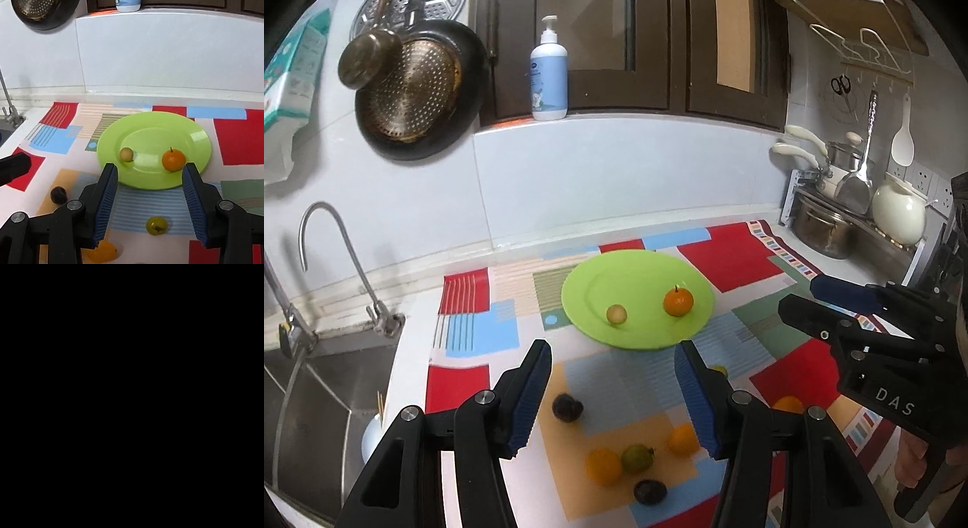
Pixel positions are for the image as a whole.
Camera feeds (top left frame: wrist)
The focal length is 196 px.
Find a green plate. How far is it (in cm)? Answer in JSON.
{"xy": [179, 132], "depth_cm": 41.3}
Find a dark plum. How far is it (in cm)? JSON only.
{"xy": [58, 195], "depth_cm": 26.3}
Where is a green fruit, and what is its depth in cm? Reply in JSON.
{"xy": [157, 225], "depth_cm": 22.4}
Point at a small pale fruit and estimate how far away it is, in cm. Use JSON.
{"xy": [126, 153], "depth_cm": 34.2}
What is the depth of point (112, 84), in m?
0.499
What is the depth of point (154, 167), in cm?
33.7
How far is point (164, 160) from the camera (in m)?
0.321
